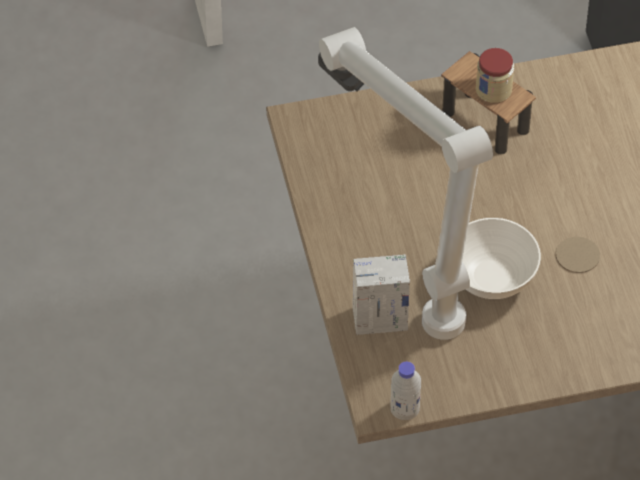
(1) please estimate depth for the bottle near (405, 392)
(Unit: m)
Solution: 5.24 meters
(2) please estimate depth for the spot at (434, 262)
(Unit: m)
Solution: 5.53 meters
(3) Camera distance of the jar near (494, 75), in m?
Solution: 5.56 meters
